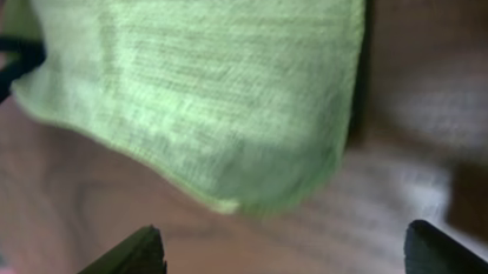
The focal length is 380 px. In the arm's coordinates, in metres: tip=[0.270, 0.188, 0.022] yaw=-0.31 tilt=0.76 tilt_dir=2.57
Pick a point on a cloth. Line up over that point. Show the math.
Cloth: pixel (190, 0)
Spot straight below the gripper: (354, 203)
Gap right in the image ~ -0.076 m
Gap up in the image ~ 0.063 m
Image right, in the arm's axes = (cos(yaw), sin(yaw)) = (cos(-0.31), sin(-0.31)) = (0.952, -0.305)
Image up, in the arm's axes = (-sin(yaw), cos(yaw)) = (0.305, 0.952)
Move = gap right * image right + gap up * image up = -0.076 * (0.952, -0.305) + 0.063 * (0.305, 0.952) = (-0.053, 0.083) m
New position = tip + move = (0.270, 0.188) + (-0.053, 0.083) = (0.217, 0.271) m
Distance to move = sqrt((-0.053)**2 + 0.083**2) = 0.098 m
Already lined up (within 0.02 m)? 0.098 >= 0.02, so no
